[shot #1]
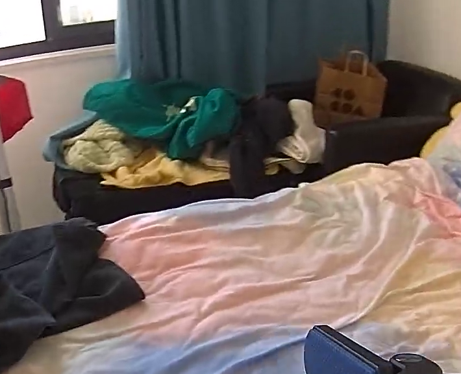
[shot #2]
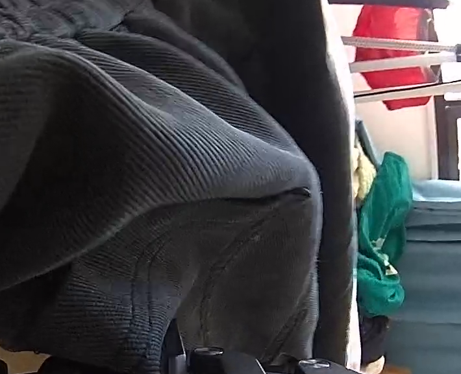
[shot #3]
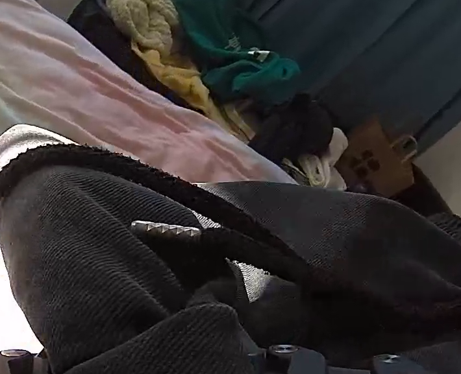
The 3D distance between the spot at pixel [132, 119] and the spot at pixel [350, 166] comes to 1.46 metres.
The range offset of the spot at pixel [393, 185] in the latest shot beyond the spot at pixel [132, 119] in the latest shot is 1.28 metres.
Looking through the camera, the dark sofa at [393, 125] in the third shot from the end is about 1.58 metres away.
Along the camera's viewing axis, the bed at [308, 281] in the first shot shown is 0.85 metres out.
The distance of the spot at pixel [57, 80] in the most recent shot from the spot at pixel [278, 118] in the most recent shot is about 1.02 metres.
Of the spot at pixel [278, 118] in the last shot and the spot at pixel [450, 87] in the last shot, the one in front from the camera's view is the spot at pixel [278, 118] in the last shot.
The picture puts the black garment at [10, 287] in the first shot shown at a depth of 0.71 metres.
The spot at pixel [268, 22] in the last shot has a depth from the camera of 1.72 metres.
